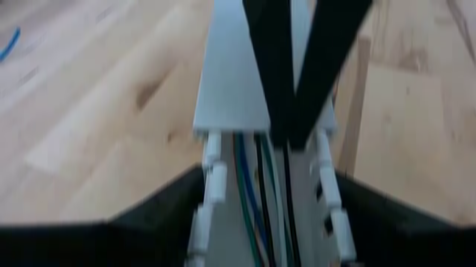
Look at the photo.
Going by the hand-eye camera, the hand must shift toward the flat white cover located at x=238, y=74 up.
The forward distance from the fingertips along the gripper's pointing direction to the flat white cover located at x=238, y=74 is 1.0 centimetres.
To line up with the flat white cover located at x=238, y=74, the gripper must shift left.
